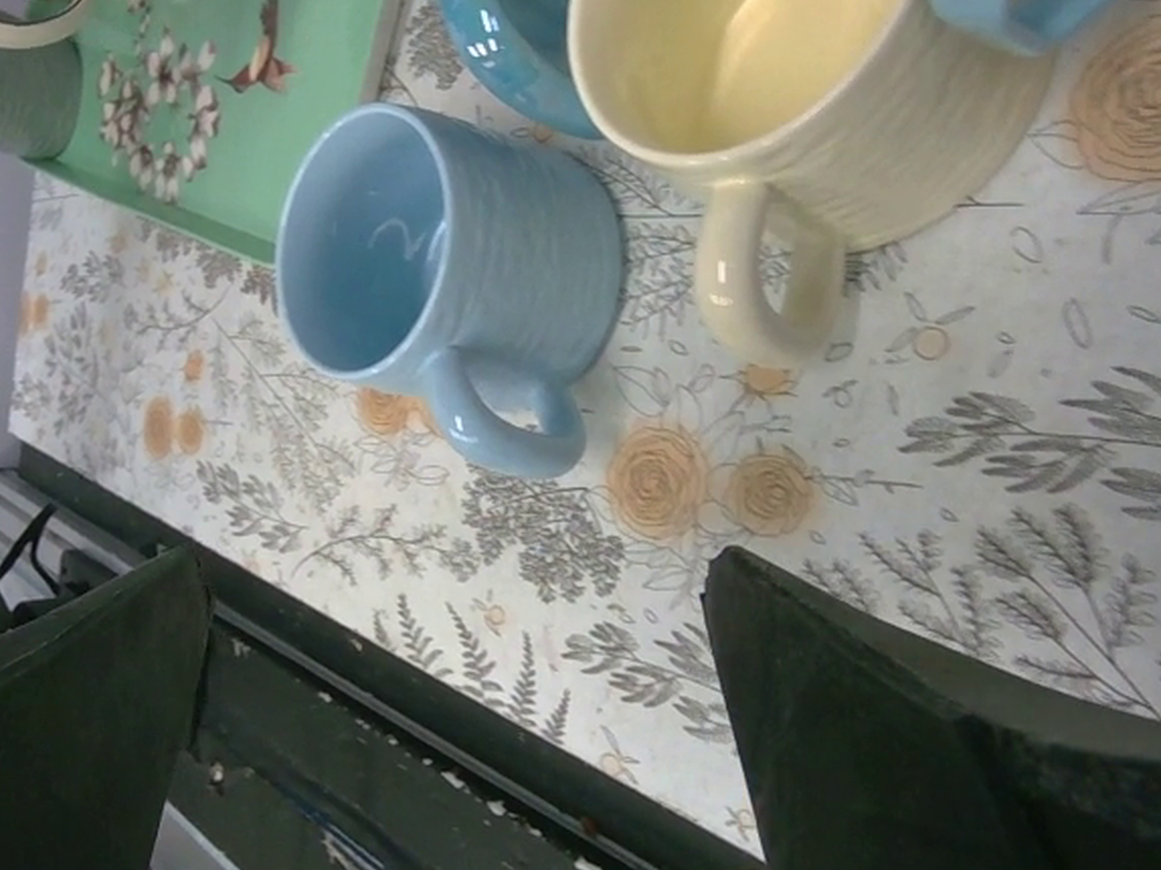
### What's the z-distance of the light blue mug at (x=448, y=227) from the camera in cm?
25.8cm

### If you measured straight from the light blue mug at (x=448, y=227) to the cream mug at (x=775, y=75) with a ruler, what would you get in cm?
11.7cm

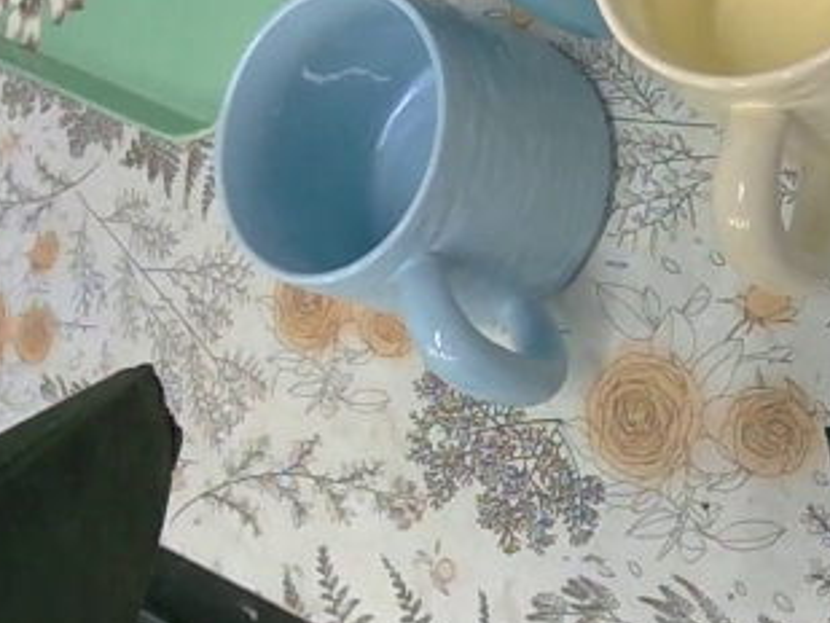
### What's the z-distance of the light blue mug at (x=449, y=216) from the camera in cm?
32.3cm

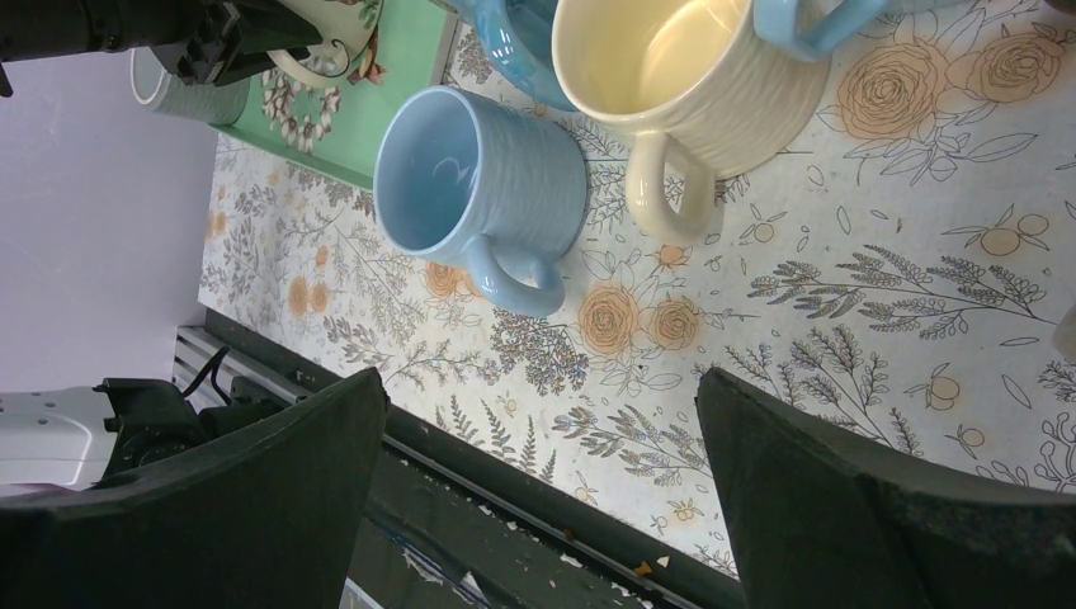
### What's the z-distance of the cream mug at (x=670, y=72) from the camera in cm?
29.2cm

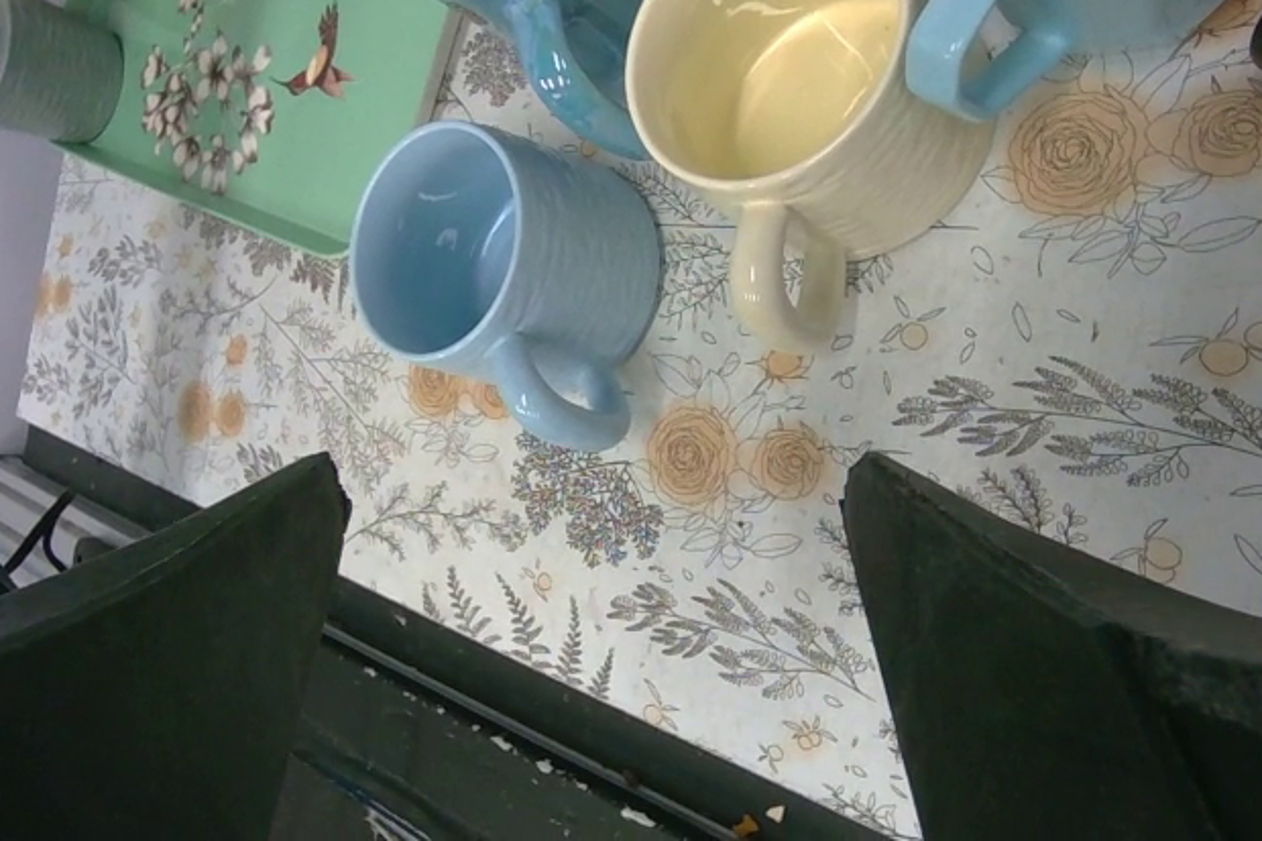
### What's the z-distance of the cream mug at (x=776, y=113) from the camera in cm?
33.8cm

